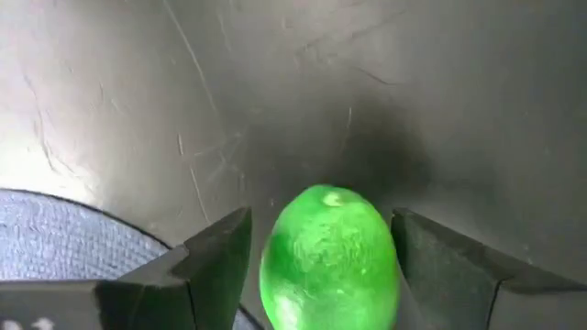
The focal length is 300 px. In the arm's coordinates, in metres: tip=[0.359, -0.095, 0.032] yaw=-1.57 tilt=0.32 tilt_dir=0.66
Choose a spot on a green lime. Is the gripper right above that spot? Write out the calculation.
Green lime: pixel (331, 257)
Going straight down, the gripper lands at: (323, 219)
Offset right in the picture ~ 0.004 m
Offset up in the picture ~ -0.008 m
Picture right, in the arm's axes = (cos(yaw), sin(yaw)) = (cos(-1.57), sin(-1.57)) = (0.001, -1.000)
Picture up, in the arm's axes = (-sin(yaw), cos(yaw)) = (1.000, 0.001)
Move = offset right * picture right + offset up * picture up = 0.004 * (0.001, -1.000) + (-0.008) * (1.000, 0.001) = (-0.008, -0.004) m
Target = tip + move = (0.359, -0.095) + (-0.008, -0.004) = (0.351, -0.099) m
Distance to move = sqrt((-0.008)**2 + (-0.004)**2) = 0.009 m
Lined up (within 0.02 m)? 0.009 < 0.02, so yes
